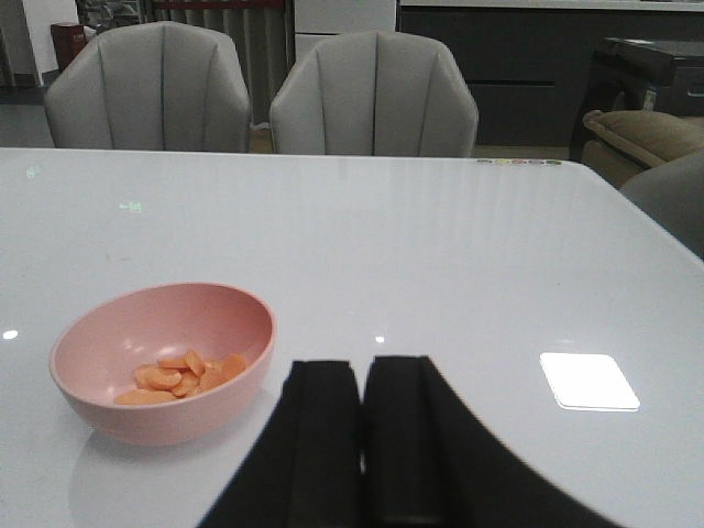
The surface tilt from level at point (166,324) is 57°.
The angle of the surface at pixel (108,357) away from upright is 33°.
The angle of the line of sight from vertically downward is 62°.
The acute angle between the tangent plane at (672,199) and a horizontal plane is 51°.
